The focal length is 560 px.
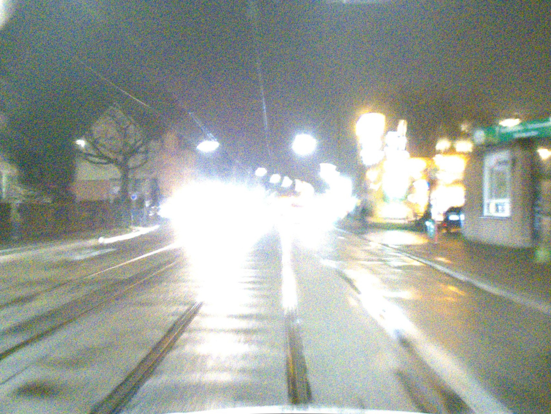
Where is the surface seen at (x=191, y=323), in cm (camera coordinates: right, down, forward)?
(-113, 150, 760)

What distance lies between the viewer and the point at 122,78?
34596 millimetres

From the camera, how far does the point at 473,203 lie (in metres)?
22.3

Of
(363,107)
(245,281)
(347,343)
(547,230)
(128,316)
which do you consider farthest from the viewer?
(363,107)

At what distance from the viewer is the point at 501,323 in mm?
7658

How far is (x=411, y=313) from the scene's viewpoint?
786cm

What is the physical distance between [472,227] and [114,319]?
59.4 ft

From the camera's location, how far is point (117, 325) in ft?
24.3

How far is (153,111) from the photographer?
35413mm

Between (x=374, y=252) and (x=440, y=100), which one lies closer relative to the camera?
(x=374, y=252)

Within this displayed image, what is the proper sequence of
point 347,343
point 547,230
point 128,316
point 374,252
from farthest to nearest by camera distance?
point 374,252
point 547,230
point 128,316
point 347,343

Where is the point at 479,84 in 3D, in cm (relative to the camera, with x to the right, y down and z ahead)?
(1270, -725, 3417)

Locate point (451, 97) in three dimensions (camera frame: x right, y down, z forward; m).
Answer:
(10.91, -6.43, 34.04)

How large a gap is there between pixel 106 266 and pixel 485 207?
14.3m

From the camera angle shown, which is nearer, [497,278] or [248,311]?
[248,311]

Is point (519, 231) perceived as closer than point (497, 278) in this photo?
No

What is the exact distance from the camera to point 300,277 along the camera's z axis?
11603mm

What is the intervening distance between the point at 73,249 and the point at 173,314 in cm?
1604

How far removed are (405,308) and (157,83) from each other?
26.4 metres

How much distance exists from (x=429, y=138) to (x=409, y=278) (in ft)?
80.1

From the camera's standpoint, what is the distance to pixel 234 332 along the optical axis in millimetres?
7255

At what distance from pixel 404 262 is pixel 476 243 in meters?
7.10

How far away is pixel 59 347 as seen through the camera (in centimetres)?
636
